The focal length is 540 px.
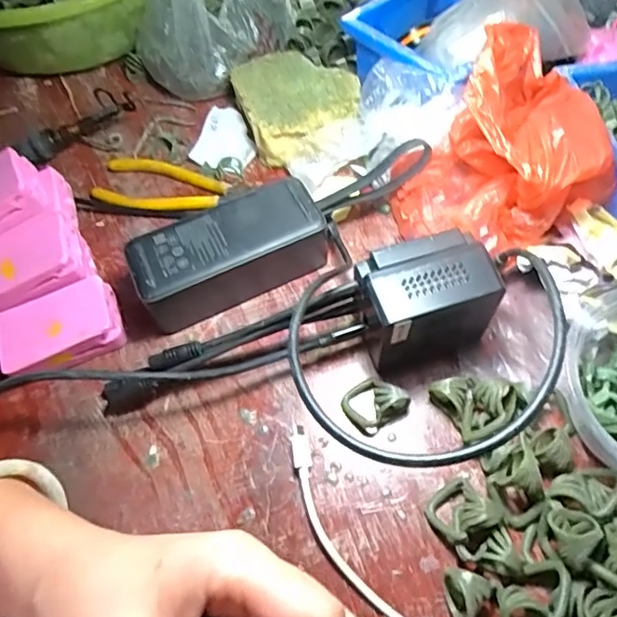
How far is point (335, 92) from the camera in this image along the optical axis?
43.9cm

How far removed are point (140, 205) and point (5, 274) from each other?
11.1cm

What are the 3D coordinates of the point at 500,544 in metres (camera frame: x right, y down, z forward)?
(0.101, 0.122, 0.295)

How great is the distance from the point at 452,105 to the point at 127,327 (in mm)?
290

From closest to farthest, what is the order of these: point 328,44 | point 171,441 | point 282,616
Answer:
1. point 282,616
2. point 171,441
3. point 328,44

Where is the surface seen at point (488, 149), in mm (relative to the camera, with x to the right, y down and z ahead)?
(126, -112, 361)

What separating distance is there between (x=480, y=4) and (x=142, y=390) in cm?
35.7

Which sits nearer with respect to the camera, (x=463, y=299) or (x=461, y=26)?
(x=463, y=299)

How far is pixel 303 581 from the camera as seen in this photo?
0.683ft

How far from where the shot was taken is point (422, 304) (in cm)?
30.2

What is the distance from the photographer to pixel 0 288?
0.37m

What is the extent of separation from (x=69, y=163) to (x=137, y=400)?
23.7 cm

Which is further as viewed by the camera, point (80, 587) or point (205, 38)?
point (205, 38)

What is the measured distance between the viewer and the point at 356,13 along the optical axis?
0.44 metres

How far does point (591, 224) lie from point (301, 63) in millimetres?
283

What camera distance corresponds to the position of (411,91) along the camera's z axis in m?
0.40

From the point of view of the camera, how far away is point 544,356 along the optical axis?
362 millimetres

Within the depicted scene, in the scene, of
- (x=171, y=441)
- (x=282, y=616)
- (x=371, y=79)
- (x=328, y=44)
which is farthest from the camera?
(x=328, y=44)

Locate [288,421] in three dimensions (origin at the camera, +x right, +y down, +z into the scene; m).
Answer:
(-0.012, 0.069, 0.354)

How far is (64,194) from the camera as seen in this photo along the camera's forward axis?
40.8cm

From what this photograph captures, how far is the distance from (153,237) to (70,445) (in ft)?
0.45

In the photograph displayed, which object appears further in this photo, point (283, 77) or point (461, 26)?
point (283, 77)

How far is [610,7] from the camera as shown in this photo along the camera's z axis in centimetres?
43.4
